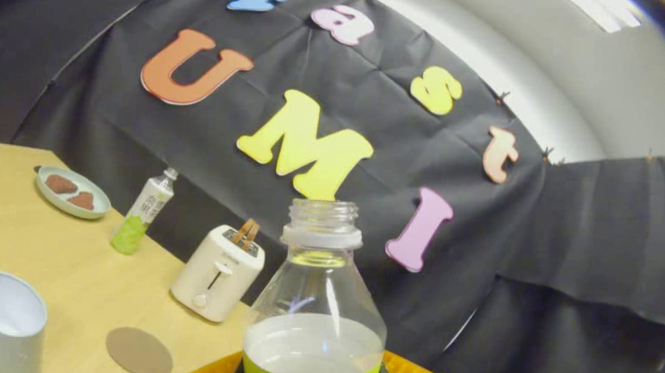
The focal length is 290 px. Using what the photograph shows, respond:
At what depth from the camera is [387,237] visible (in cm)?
88.2

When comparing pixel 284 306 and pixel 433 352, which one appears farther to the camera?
pixel 433 352

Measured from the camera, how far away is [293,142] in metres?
0.835

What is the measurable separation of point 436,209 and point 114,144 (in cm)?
104.3

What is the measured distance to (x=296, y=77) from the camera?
860 millimetres

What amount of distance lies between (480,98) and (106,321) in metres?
1.336

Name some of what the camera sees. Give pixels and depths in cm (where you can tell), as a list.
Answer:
- cream toaster (217,273): 44.7 cm
- round brown coaster (139,352): 23.9 cm
- small bottle (144,212): 47.6 cm
- plate (71,192): 46.7 cm
- white cup (4,330)

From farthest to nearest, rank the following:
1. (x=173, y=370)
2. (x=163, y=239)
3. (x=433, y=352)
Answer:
(x=433, y=352) > (x=163, y=239) > (x=173, y=370)

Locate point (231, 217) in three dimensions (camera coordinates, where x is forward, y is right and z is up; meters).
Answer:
(0.754, -0.274, -0.091)

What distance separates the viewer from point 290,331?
0.307 ft

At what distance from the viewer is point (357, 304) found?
0.105 metres

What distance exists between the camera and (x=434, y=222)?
93.6 cm

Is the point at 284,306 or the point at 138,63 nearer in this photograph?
the point at 284,306

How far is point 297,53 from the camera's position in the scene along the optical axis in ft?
2.826

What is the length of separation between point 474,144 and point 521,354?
0.847 m

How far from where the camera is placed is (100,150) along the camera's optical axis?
2.117ft

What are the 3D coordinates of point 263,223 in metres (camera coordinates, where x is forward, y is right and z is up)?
(0.782, -0.189, -0.116)

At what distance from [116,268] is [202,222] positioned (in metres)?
0.336
